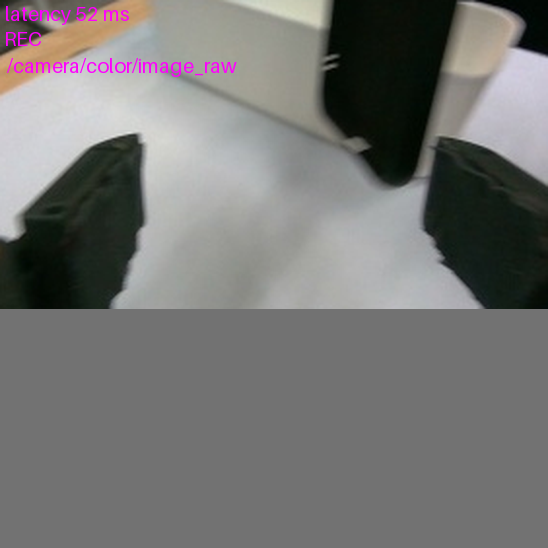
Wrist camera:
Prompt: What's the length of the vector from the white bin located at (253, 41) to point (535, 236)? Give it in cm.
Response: 27.7 centimetres

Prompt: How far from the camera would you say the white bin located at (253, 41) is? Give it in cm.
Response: 32.3 centimetres

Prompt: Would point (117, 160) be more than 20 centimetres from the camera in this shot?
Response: No

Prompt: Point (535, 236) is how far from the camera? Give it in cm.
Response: 7.2 centimetres

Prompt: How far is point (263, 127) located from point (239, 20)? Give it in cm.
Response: 8.4 centimetres

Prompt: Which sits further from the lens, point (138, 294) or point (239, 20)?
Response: Point (239, 20)

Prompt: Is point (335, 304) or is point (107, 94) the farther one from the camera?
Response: Point (107, 94)

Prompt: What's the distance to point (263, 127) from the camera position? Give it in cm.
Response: 33.8 centimetres

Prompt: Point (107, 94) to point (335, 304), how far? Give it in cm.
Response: 25.7 centimetres

